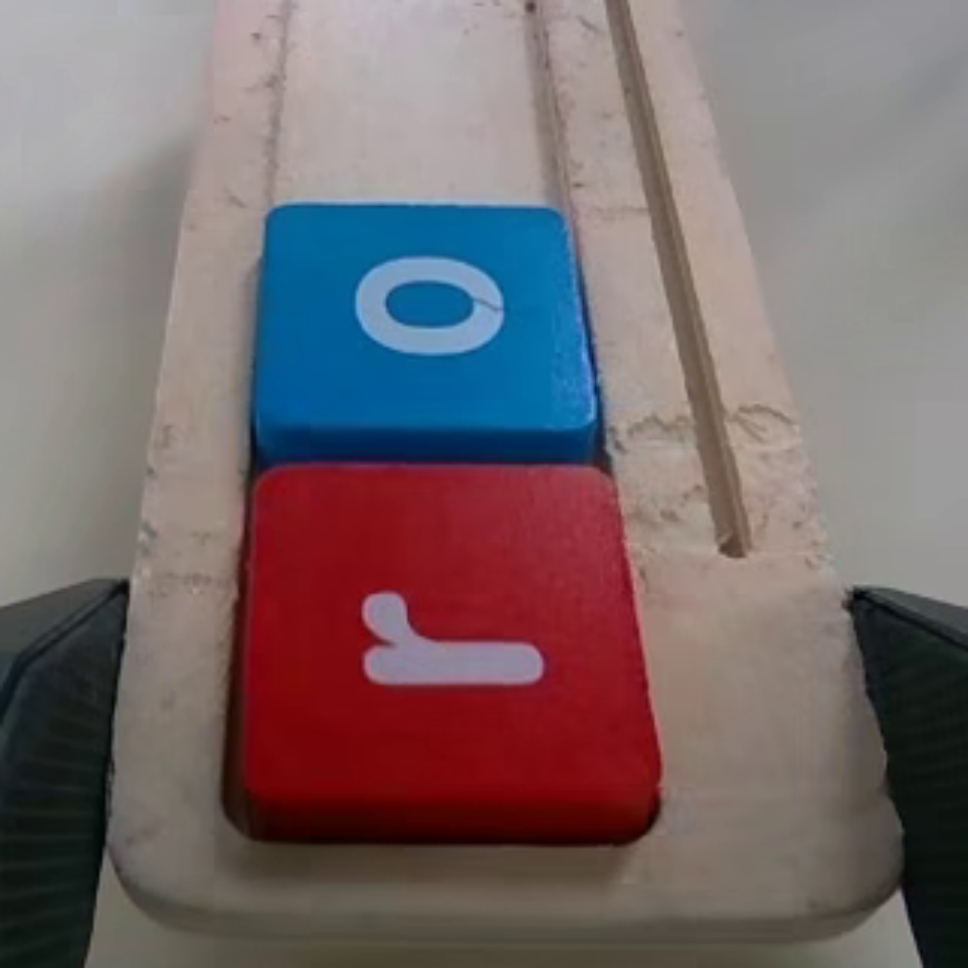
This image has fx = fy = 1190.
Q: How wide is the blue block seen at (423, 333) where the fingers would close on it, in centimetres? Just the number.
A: 3.0
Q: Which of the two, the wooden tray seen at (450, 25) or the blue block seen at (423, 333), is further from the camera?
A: wooden tray
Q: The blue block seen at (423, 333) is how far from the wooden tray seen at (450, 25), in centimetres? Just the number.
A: 6.3
